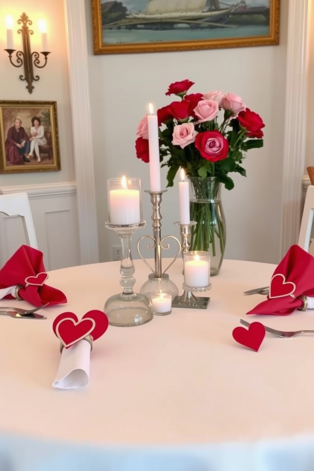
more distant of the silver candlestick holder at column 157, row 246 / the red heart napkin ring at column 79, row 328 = silver candlestick holder
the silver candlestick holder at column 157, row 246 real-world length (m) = 0.22
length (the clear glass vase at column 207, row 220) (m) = 0.25
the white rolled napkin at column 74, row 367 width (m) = 0.05
